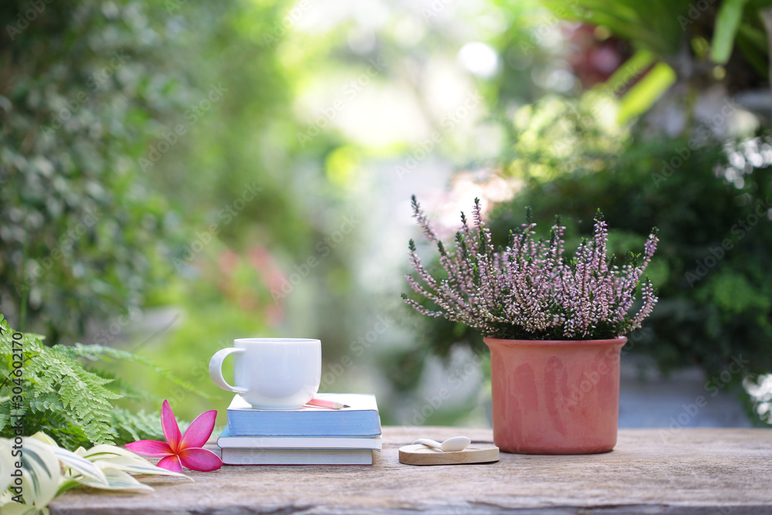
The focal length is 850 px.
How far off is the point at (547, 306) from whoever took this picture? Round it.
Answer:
The point at (547, 306) appears at a camera distance of 90 cm.
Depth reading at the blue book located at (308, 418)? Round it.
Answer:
The blue book located at (308, 418) lies at roughly 86 cm from the camera.
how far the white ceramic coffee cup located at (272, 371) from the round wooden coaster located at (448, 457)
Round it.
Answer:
The 3D distance between the white ceramic coffee cup located at (272, 371) and the round wooden coaster located at (448, 457) comes to 20 cm.
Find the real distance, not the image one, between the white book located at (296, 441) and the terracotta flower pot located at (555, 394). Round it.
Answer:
The distance separating the white book located at (296, 441) and the terracotta flower pot located at (555, 394) is roughly 28 cm.
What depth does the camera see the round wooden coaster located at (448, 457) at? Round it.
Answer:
Relative to the camera, the round wooden coaster located at (448, 457) sits at a depth of 88 cm.
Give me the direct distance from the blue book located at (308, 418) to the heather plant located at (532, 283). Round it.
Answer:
Going straight from the blue book located at (308, 418) to the heather plant located at (532, 283) covers 27 cm.
